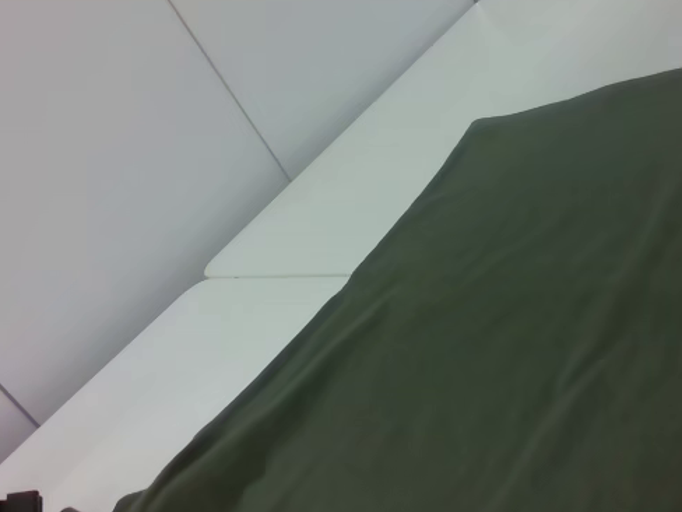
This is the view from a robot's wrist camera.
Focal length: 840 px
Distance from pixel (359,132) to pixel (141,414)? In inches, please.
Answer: 17.6 in
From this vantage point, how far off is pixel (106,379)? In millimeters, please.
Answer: 797 mm
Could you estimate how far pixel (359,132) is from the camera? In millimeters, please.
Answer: 994 mm
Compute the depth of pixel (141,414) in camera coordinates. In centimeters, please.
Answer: 68.8 cm
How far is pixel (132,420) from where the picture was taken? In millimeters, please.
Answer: 691 mm
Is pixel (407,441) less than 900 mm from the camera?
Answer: yes
